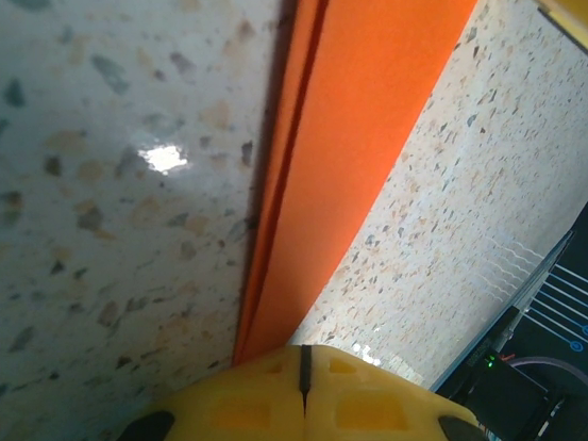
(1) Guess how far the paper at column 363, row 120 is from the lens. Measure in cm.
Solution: 6.4 cm
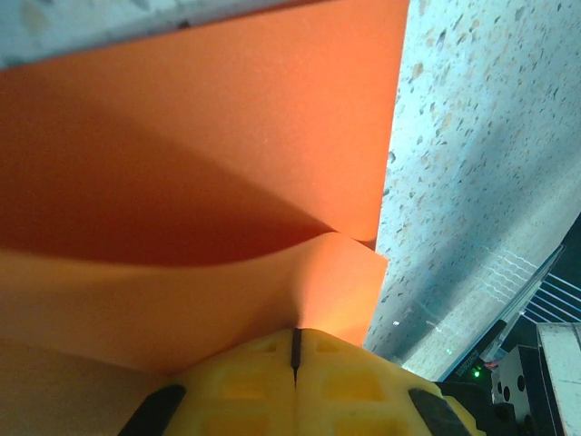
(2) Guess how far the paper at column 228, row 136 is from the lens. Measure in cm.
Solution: 5.8 cm
